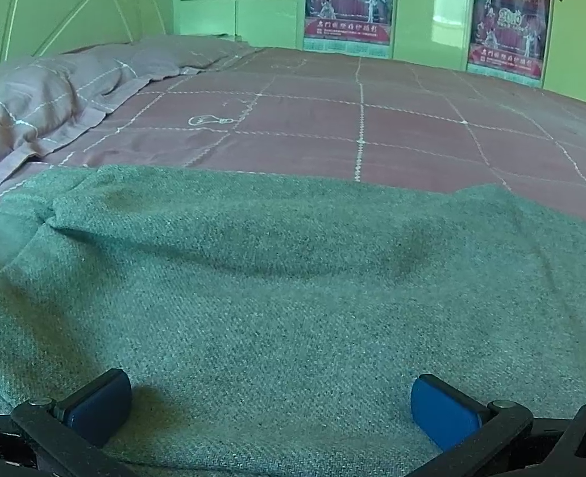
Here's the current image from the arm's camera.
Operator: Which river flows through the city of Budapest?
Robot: The Danube flows through Budapest.
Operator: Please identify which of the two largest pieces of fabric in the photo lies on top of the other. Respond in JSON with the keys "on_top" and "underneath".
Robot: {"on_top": "green-grey fabric", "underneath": "mauve stitched bedspread"}
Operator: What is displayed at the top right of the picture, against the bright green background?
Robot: A printed poster
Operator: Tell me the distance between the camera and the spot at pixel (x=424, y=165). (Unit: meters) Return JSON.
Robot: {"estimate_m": 0.401}
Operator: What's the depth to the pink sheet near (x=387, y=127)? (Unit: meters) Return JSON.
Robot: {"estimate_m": 0.504}
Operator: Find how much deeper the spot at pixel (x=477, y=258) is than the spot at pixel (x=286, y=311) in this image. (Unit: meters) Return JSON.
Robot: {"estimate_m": 0.048}
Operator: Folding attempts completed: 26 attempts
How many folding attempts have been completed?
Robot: 26 attempts
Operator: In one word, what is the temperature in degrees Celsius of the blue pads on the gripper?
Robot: Unknown
